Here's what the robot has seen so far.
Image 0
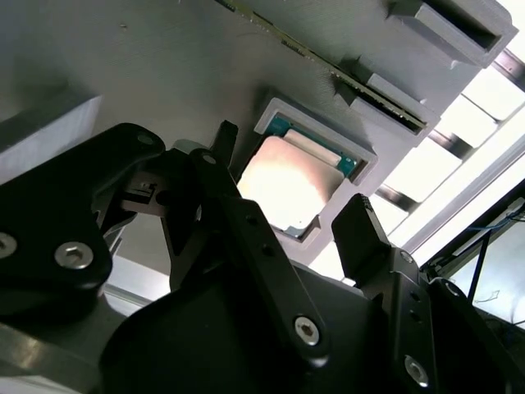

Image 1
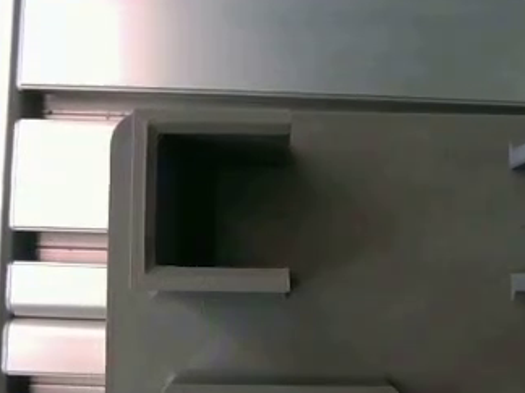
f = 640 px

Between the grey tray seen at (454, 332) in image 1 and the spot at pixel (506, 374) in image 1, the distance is two centimetres.
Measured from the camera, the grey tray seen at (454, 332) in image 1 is seventeen centimetres away.
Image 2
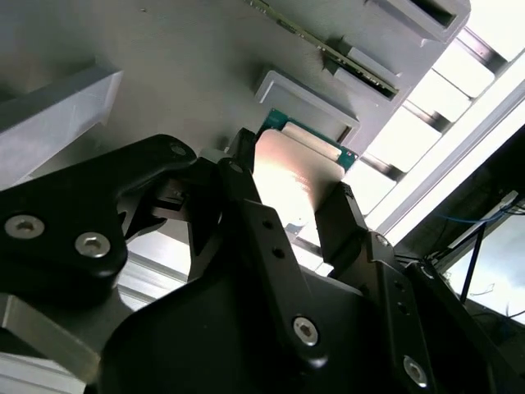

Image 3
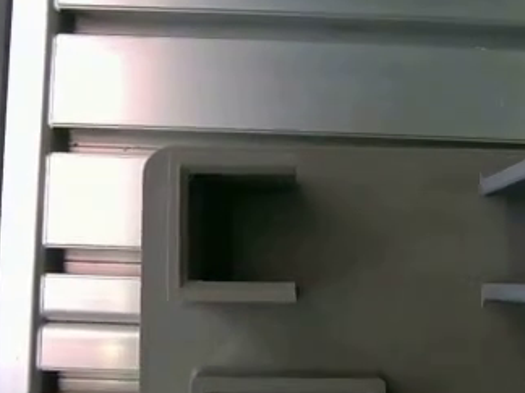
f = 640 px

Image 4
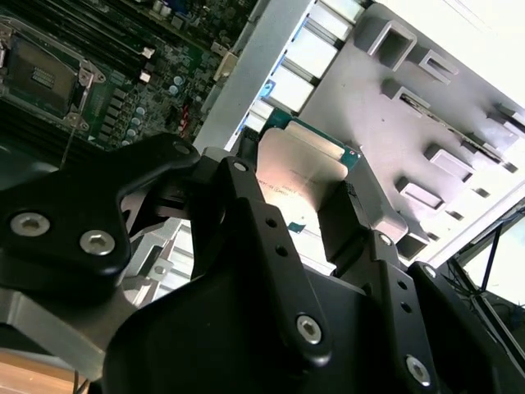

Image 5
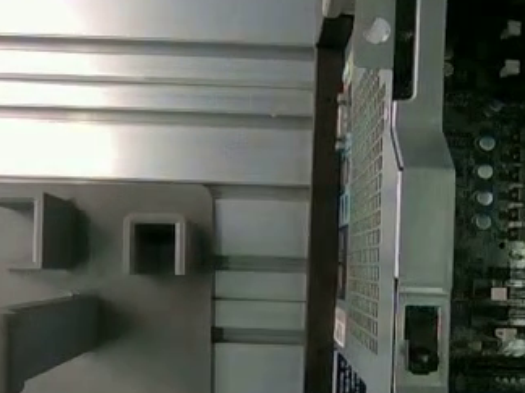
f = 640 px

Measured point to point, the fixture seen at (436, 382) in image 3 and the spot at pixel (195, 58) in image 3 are thirteen centimetres apart.
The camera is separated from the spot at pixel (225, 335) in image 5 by thirty-five centimetres.
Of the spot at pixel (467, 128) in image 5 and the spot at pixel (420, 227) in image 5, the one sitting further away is the spot at pixel (467, 128) in image 5.
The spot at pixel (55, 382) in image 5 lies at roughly thirty-four centimetres from the camera.
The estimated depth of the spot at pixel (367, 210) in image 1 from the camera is seventeen centimetres.
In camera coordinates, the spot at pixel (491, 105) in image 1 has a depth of eighteen centimetres.
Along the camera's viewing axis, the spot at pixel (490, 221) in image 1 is seventeen centimetres out.
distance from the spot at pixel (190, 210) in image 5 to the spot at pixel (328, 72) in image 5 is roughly eleven centimetres
